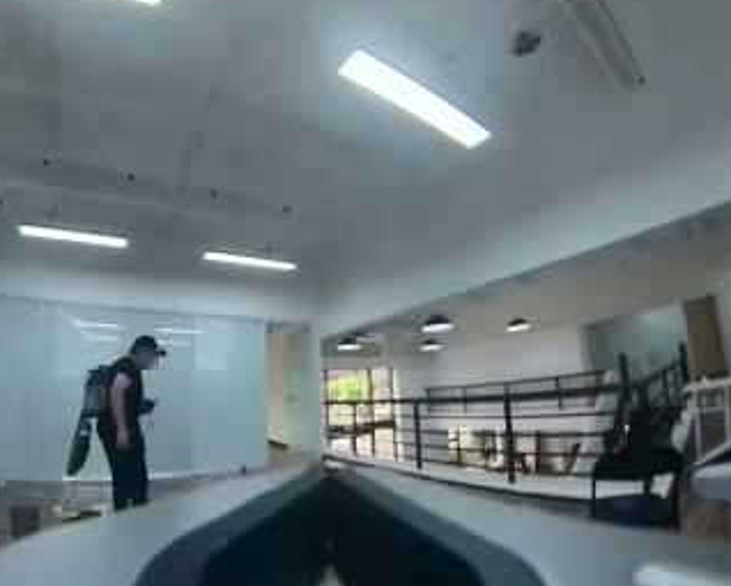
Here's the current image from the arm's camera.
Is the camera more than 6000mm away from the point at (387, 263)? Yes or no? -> no
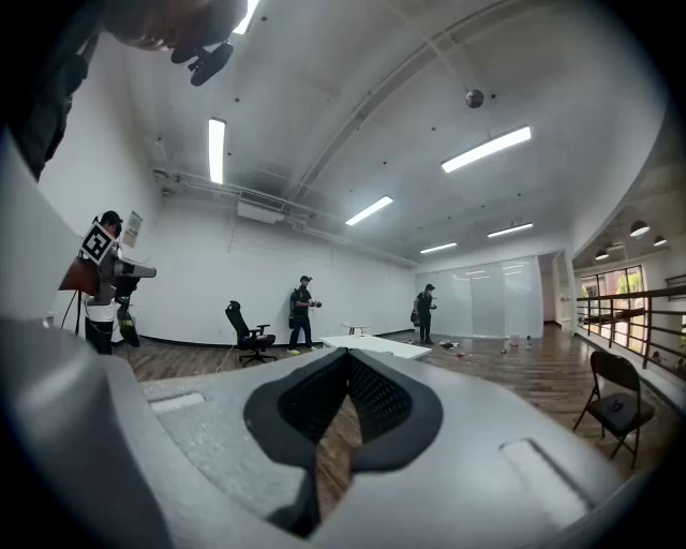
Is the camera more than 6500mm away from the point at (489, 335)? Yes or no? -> no
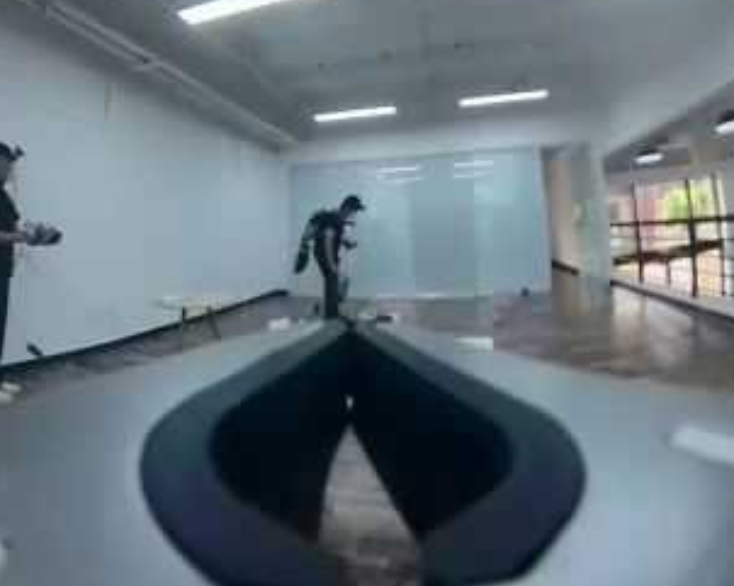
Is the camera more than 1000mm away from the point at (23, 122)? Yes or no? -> yes
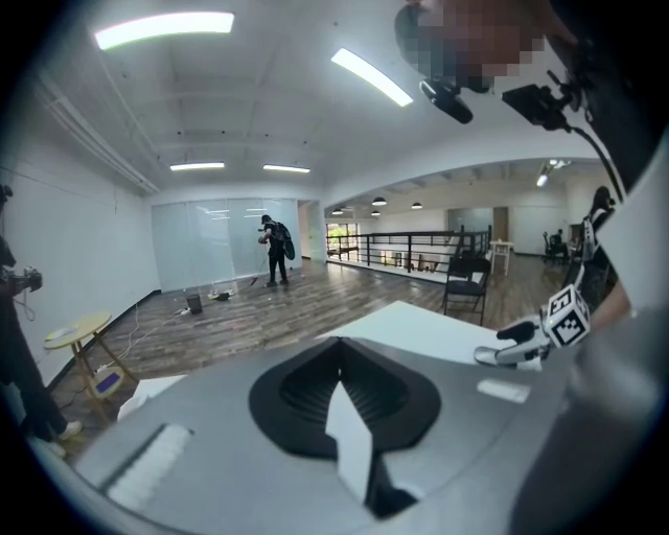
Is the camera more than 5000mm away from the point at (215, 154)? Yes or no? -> no
